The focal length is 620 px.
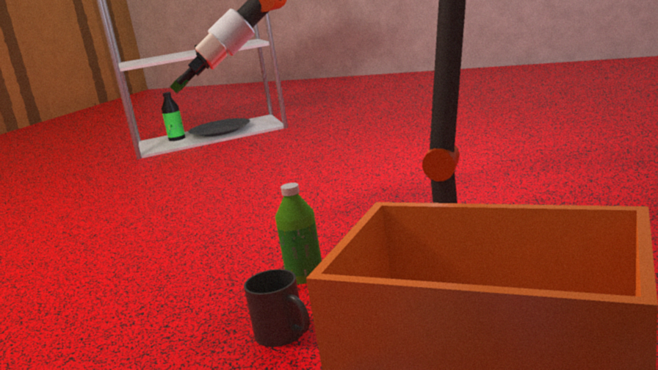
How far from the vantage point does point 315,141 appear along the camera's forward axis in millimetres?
2009

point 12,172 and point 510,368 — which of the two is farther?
point 12,172

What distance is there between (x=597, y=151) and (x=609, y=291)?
0.920m

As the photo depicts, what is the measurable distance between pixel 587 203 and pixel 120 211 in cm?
112.3

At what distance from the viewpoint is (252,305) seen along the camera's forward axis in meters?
0.883

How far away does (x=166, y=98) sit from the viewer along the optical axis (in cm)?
225.0

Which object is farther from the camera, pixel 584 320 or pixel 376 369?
pixel 376 369

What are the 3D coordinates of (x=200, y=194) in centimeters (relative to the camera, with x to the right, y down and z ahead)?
(-34.0, 2.6, 164.0)

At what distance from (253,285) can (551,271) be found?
0.435 metres

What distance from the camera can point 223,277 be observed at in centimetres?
113.8

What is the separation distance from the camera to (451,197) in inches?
42.70

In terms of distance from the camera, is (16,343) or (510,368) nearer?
(510,368)

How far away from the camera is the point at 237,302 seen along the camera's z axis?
40.86 inches

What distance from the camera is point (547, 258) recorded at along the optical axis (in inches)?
27.16

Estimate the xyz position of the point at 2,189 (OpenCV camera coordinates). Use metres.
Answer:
(-1.060, 0.015, 2.007)

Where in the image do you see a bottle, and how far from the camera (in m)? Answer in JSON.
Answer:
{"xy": [297, 233], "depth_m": 1.038}

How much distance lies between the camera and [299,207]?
40.88 inches

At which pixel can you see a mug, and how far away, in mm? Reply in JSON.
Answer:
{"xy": [275, 307], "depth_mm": 874}

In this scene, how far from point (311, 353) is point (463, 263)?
0.268 m
